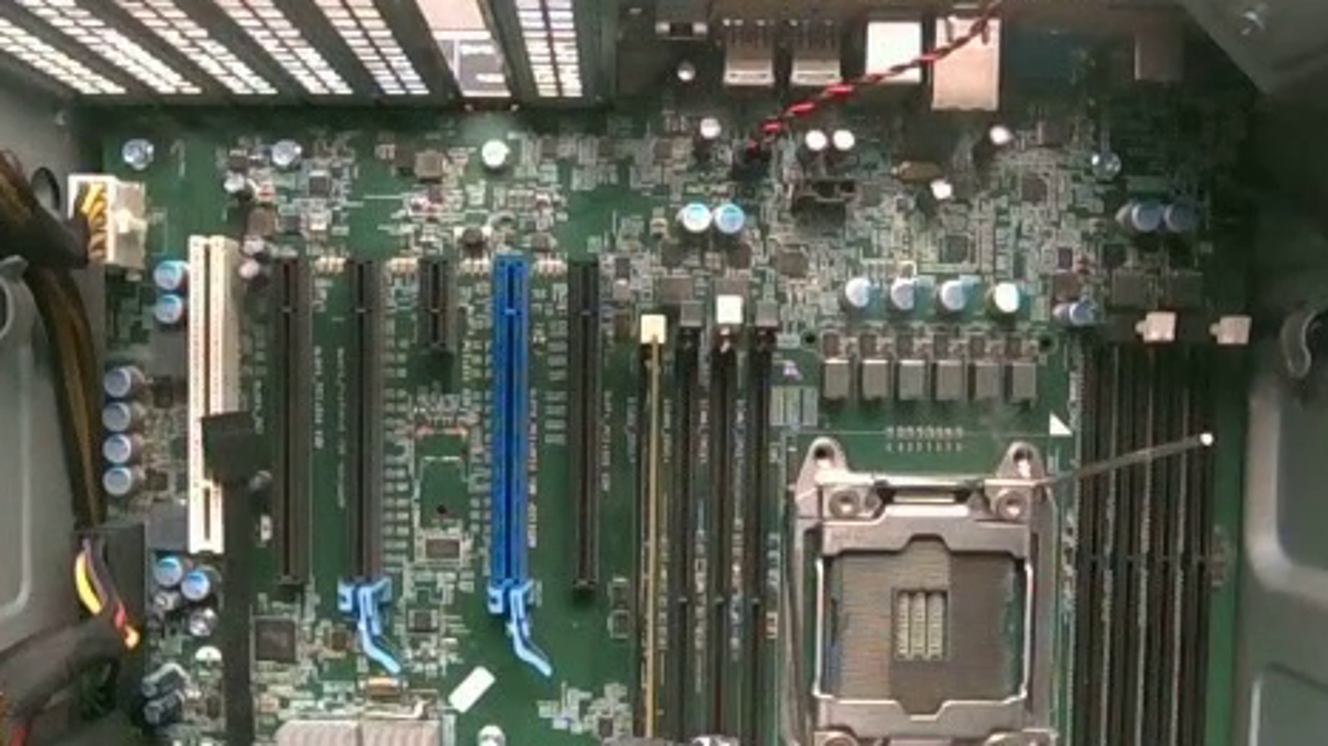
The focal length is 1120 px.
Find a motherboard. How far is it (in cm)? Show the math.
Position in the image: (810, 441)
Edge pixels: (111, 503), (1234, 487)
Size in pixels = √((1234 − 111)² + (503 − 487)²) = 1123 px
Real size ≈ 32.4 cm
Depth = focal length × real size / size in pixels = 1120 × 32.4 / 1123 = 32.3 cm
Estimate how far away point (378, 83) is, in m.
0.292
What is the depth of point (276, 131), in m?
0.317
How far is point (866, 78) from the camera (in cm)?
27.2
